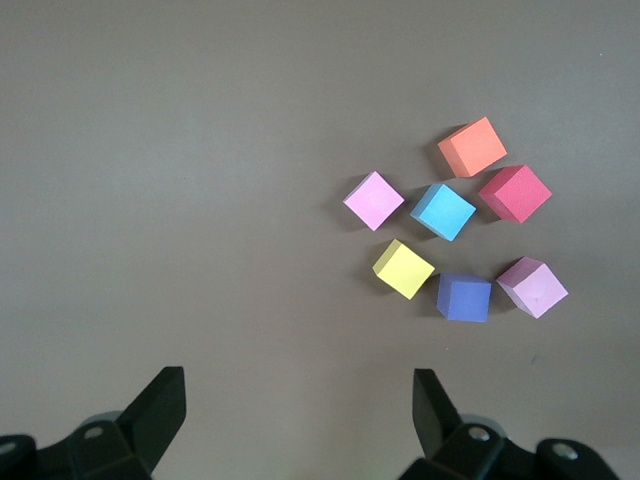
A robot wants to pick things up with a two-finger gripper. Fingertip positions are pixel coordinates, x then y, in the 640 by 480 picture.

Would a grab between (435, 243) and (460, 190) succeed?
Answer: Yes

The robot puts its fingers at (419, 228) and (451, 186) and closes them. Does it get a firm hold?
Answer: Yes

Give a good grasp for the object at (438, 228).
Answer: [[425, 234], [456, 188]]

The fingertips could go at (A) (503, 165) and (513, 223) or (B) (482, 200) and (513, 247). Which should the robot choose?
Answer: A

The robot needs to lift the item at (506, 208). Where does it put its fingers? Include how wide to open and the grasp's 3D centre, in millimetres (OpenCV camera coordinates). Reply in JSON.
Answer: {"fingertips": [[512, 223], [514, 163]], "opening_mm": 90, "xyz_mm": [289, -76, 585]}

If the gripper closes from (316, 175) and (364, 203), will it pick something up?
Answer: No

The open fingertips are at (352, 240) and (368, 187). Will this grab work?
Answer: No

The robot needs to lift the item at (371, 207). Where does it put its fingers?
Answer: [[353, 182], [390, 219]]

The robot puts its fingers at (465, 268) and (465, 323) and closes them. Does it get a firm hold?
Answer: Yes

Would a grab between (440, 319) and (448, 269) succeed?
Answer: Yes

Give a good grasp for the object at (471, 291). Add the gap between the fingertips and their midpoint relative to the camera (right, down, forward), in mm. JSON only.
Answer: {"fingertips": [[440, 315], [485, 278]], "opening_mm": 90, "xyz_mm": [220, 83, 609]}

